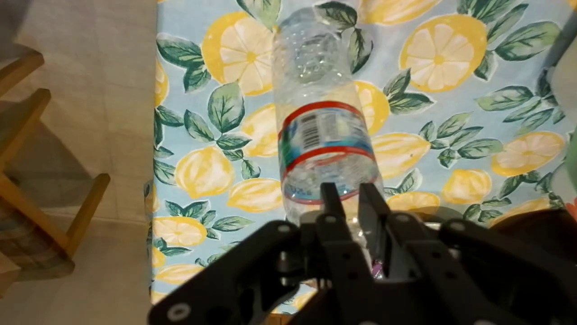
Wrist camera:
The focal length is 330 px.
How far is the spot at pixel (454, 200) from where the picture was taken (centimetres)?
about 45.5 cm

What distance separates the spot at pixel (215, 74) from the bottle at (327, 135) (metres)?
about 0.165 m

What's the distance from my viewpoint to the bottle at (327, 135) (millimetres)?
about 182 mm

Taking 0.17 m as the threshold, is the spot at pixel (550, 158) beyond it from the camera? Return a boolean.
true

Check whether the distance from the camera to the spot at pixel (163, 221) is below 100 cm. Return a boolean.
true

